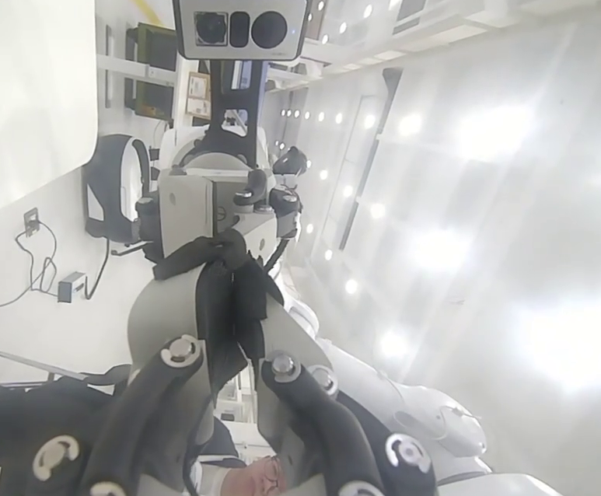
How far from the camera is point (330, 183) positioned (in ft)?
22.960

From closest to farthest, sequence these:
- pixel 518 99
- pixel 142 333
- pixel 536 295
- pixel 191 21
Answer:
pixel 142 333 < pixel 191 21 < pixel 536 295 < pixel 518 99

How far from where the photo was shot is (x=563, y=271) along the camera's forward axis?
4.185 metres

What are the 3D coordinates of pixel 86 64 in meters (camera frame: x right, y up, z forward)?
(-0.278, 0.234, 0.424)

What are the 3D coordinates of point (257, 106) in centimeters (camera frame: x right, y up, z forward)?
(-3.2, 9.3, 23.9)

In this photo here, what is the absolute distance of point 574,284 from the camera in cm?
412.1

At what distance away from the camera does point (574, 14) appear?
14.697ft

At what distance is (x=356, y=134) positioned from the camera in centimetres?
664.1

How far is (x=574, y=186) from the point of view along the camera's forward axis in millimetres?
4218

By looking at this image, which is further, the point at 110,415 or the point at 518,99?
the point at 518,99

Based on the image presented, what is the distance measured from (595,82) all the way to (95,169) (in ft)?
15.898

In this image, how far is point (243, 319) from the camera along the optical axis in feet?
0.388

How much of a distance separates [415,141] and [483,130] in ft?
3.299

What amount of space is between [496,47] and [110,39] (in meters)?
4.750

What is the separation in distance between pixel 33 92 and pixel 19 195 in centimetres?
10.0

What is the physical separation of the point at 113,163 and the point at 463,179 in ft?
14.719

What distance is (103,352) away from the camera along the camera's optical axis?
2.626 meters

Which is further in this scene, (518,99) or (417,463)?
(518,99)

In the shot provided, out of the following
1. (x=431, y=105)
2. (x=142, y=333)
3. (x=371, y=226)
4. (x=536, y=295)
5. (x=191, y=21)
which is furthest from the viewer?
(x=371, y=226)

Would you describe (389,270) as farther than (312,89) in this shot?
No

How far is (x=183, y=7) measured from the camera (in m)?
0.163

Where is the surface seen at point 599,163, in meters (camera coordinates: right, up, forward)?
(2.864, 0.787, 4.097)

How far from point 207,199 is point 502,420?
17.526 ft
